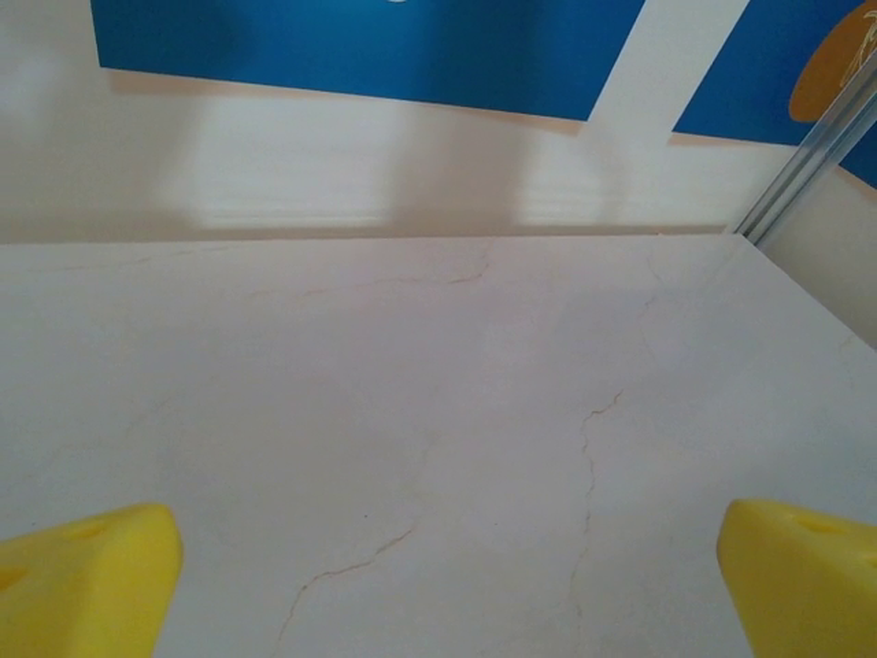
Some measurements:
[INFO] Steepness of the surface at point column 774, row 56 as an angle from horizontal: 89°
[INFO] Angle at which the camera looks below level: 42°
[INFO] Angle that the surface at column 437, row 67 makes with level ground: 89°
